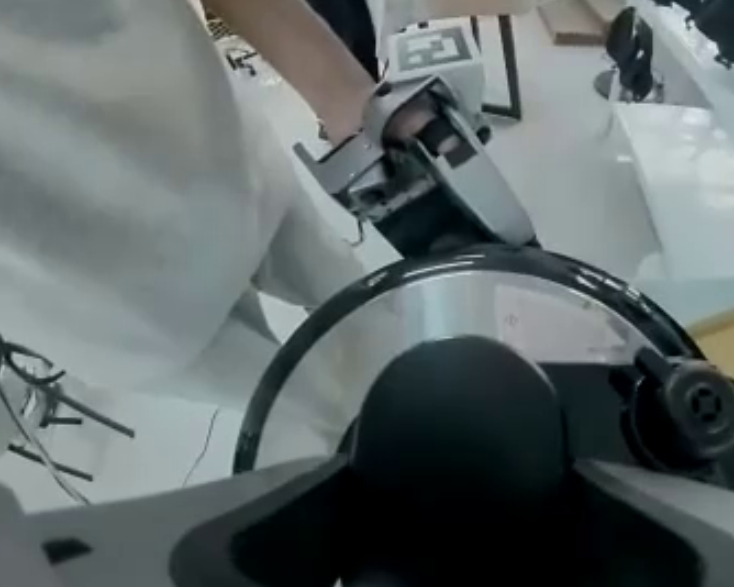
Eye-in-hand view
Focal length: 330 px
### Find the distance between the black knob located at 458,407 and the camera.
9.4 centimeters.

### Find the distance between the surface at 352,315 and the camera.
18.8 centimeters.

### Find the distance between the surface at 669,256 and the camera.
69.8 centimeters.

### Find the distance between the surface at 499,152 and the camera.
131.6 centimeters.

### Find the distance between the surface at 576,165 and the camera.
114.9 centimeters.

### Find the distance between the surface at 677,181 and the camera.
76.9 centimeters.

